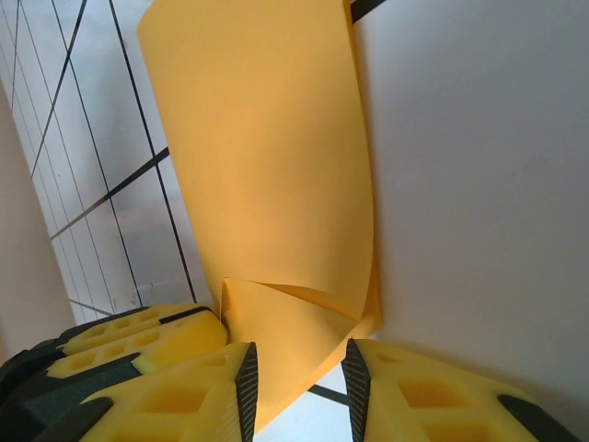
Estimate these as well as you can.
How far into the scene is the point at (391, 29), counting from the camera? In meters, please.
0.073 m

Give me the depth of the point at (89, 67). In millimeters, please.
222 mm

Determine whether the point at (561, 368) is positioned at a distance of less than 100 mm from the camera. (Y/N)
Y

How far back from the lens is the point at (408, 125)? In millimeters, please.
75 mm

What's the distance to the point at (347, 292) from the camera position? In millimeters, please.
97 mm

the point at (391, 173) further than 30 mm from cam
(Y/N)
Y

